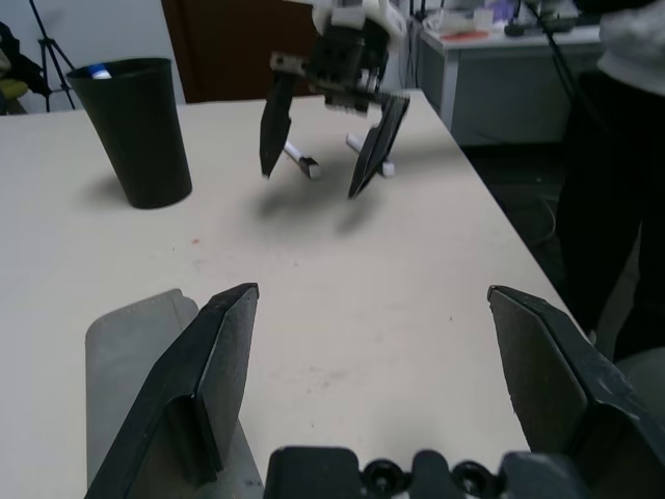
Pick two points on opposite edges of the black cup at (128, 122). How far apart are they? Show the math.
Physical size ≈ 13.2 cm
Edges: (118, 61), (142, 208)
Size in pixels = √((142 − 118)² + (208 − 61)²) = 149 px
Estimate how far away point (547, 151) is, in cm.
190.5
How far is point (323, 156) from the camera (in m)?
0.446
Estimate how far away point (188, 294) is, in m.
0.269
